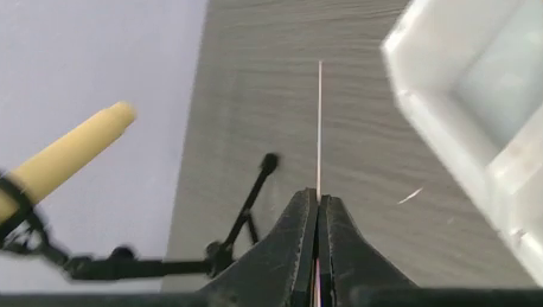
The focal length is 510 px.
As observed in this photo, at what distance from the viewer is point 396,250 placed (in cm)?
39.7

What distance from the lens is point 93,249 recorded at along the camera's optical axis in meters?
0.76

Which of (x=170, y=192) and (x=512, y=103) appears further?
(x=170, y=192)

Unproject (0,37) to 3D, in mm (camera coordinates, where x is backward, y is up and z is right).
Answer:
(-652, 140, -324)

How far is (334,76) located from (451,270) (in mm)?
213

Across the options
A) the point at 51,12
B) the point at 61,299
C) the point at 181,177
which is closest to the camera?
the point at 61,299

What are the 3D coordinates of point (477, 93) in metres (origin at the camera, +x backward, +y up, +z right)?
(-0.343, 0.042, 0.144)

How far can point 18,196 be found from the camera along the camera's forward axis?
0.41m

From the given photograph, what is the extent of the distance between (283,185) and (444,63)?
0.788ft

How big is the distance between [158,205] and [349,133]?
0.43 m

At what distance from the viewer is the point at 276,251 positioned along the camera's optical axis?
9.9cm

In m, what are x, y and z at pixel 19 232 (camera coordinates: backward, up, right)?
(-0.430, -0.063, -0.198)

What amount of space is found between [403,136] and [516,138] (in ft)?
0.55

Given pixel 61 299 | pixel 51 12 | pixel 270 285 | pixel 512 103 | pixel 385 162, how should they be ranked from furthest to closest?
pixel 51 12 → pixel 385 162 → pixel 512 103 → pixel 270 285 → pixel 61 299

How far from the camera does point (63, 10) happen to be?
68.3cm

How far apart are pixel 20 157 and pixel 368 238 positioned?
1.584ft

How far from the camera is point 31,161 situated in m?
0.43

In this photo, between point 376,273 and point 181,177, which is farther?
point 181,177

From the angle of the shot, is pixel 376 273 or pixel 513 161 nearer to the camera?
pixel 376 273

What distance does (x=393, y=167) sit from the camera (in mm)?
409

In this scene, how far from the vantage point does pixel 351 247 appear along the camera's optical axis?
3.93 inches

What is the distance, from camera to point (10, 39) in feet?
2.16

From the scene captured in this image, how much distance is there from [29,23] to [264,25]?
0.985 ft
